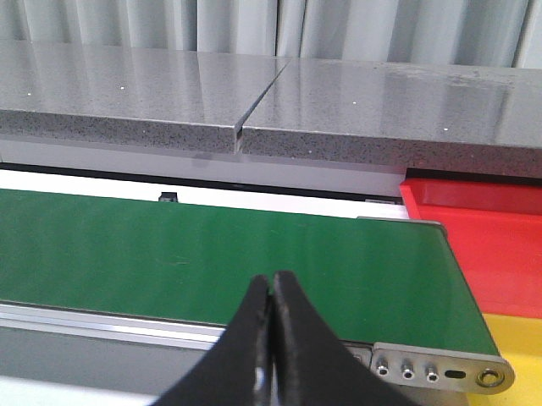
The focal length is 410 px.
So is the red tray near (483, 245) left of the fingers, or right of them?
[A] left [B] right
[B]
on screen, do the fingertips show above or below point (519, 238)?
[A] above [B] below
[B]
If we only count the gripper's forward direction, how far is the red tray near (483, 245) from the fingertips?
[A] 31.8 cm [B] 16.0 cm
[A]
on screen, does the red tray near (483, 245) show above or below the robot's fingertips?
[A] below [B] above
[B]
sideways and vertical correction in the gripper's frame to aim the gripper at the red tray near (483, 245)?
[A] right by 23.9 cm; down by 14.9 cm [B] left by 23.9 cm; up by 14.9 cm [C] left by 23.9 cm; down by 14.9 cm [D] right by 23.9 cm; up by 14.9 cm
[A]
